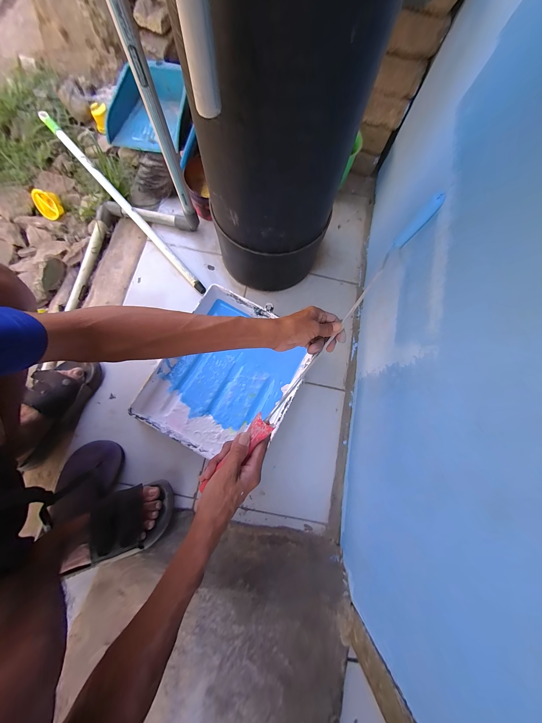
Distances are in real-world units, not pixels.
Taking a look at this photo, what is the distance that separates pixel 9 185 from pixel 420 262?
115.6 centimetres

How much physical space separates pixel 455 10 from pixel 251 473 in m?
0.91

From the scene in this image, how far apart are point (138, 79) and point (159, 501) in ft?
2.40

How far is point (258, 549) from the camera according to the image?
46.3 cm

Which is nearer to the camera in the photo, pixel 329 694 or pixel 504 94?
pixel 504 94

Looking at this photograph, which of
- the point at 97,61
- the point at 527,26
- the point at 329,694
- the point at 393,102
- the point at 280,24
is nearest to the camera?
the point at 280,24

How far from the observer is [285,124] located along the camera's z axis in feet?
0.90

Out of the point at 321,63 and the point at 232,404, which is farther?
the point at 232,404

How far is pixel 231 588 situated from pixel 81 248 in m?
0.88

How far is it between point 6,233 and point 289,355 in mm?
878

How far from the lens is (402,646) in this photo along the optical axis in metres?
0.32

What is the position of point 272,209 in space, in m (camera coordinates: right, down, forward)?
(0.002, -0.245, 0.375)

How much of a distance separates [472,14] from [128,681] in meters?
1.05

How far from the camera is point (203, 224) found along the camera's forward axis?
0.66m

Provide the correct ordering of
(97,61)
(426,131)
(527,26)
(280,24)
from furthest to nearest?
1. (97,61)
2. (426,131)
3. (527,26)
4. (280,24)

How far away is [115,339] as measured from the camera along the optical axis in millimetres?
278

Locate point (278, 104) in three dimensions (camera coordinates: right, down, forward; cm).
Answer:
(0.8, -28.4, 25.7)

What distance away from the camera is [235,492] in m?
0.31

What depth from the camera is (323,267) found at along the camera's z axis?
0.65 metres

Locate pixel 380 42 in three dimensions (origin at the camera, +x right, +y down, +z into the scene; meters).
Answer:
(0.107, -0.313, 0.228)

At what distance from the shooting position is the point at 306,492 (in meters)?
0.52

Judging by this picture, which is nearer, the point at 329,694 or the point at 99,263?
the point at 329,694

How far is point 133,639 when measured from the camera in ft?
0.86
